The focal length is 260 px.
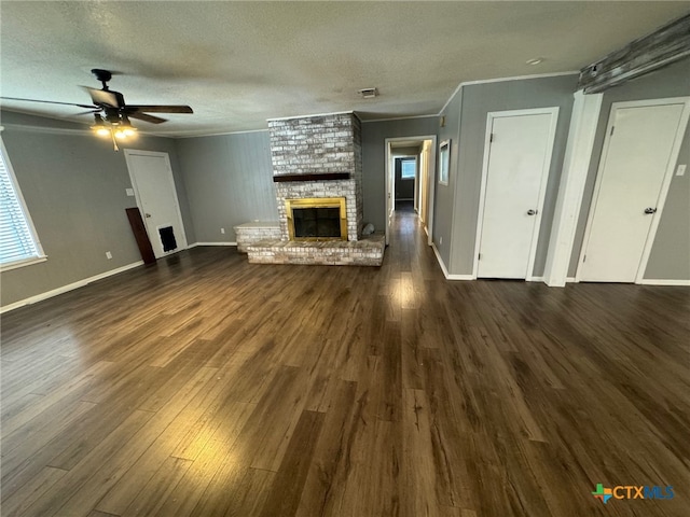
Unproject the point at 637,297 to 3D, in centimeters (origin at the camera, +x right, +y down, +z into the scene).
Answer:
(335, 45, 299)

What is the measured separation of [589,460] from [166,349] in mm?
3094

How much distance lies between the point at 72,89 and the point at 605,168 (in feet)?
19.3

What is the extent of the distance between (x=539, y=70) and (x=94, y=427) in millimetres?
4833

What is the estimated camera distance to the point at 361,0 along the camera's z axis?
59.4 inches

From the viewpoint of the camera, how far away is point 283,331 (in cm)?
262

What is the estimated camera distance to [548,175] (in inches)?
123

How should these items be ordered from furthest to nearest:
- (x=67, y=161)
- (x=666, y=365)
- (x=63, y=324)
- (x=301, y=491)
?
1. (x=67, y=161)
2. (x=63, y=324)
3. (x=666, y=365)
4. (x=301, y=491)

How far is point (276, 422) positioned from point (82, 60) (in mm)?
3130

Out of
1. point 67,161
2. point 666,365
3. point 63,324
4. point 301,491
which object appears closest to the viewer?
point 301,491

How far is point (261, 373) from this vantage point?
206cm

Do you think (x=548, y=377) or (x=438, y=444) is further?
(x=548, y=377)

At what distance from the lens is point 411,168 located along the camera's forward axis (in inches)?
479

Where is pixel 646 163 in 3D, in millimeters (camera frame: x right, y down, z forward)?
(3406, -1078, 2949)

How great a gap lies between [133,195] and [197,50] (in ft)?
13.4

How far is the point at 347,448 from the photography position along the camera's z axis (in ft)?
4.78

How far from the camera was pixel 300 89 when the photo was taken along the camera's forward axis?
9.93 feet

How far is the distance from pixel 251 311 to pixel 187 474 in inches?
69.7

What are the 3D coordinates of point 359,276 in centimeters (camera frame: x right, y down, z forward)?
(22, 27, 398)

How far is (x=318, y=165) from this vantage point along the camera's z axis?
454cm

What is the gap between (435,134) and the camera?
4.90 metres

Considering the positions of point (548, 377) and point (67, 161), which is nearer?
point (548, 377)

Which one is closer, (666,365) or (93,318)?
(666,365)
